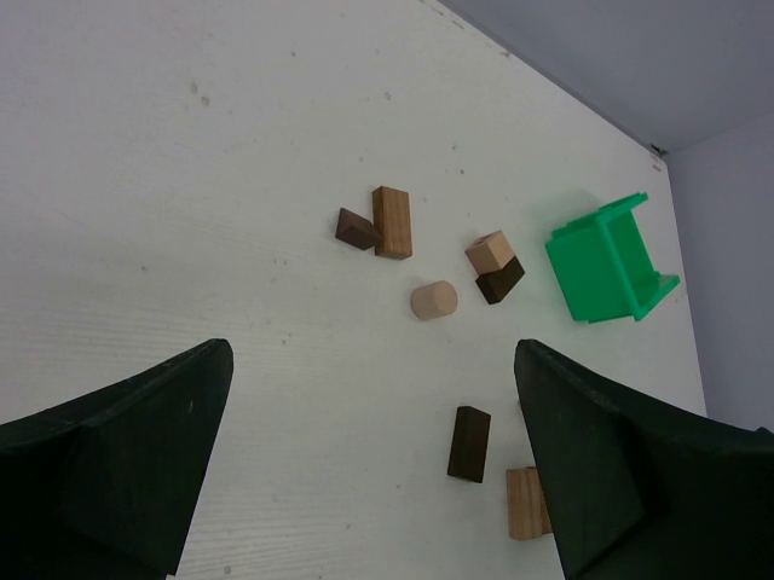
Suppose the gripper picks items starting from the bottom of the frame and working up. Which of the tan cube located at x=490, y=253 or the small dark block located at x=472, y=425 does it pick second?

the tan cube

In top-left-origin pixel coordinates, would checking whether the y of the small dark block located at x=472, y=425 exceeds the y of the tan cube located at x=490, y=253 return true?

yes

